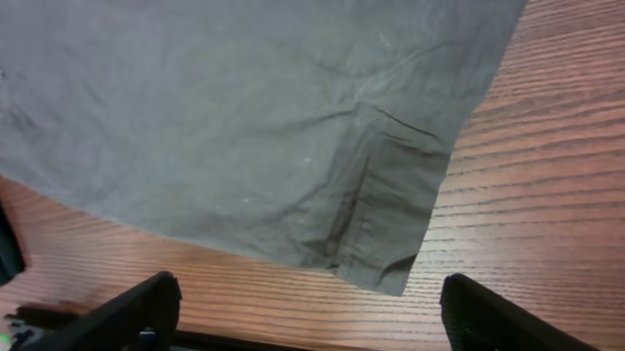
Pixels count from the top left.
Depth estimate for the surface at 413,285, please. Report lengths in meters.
Roughly 0.234 m.
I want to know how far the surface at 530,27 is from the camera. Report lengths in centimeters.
I'd say 16.6 cm.
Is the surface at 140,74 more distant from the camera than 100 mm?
Yes.
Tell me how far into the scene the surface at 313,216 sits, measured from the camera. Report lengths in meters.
I'd say 0.239 m.
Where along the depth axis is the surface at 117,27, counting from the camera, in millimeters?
Somewhere near 242 mm.
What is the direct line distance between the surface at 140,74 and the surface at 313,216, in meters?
I'd say 0.176 m.
